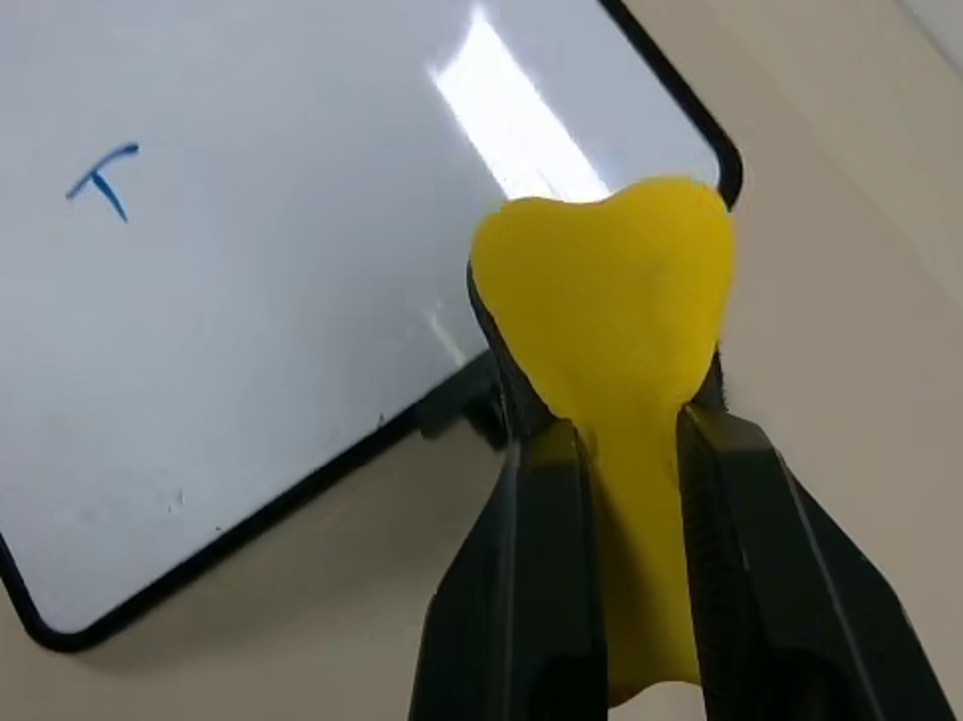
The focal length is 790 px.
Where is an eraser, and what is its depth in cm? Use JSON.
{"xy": [614, 312], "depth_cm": 10.2}
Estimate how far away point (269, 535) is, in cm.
19.5
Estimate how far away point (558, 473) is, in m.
0.078
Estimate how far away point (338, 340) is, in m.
0.194
